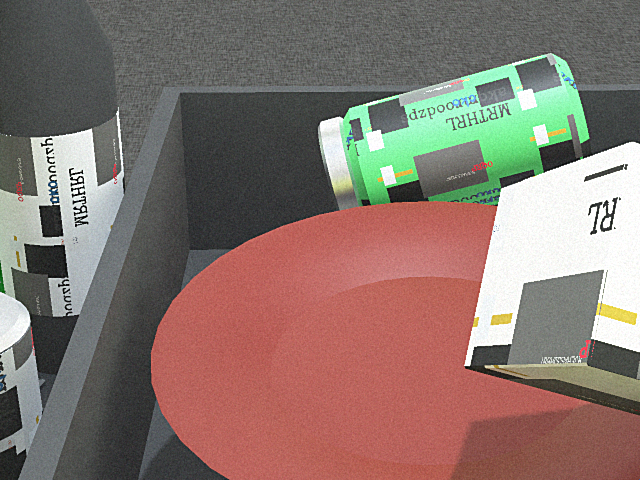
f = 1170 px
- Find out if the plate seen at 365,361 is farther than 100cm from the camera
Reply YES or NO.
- NO
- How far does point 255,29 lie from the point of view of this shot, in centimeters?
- 430.7cm
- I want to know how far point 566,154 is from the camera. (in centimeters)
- 63.8cm
